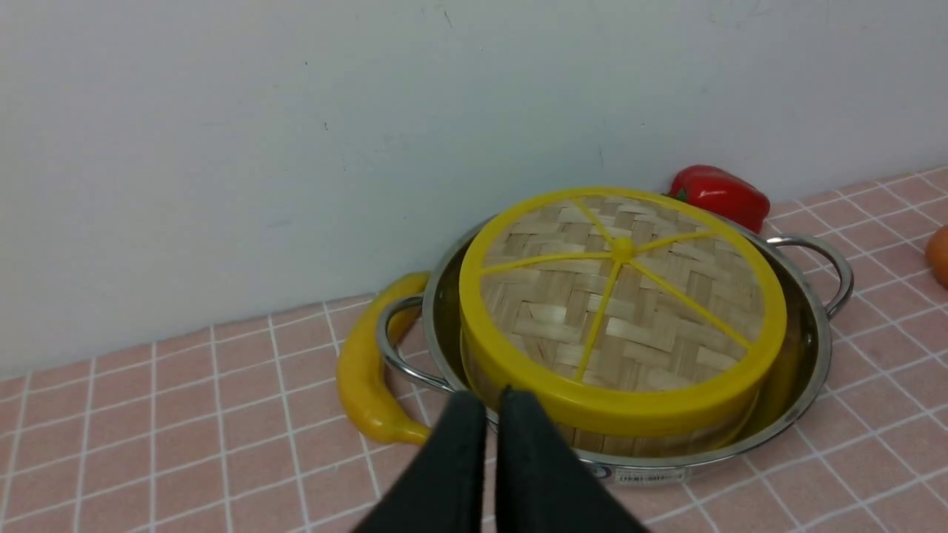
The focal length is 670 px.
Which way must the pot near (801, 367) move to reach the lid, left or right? left
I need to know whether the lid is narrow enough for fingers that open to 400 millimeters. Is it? Yes.
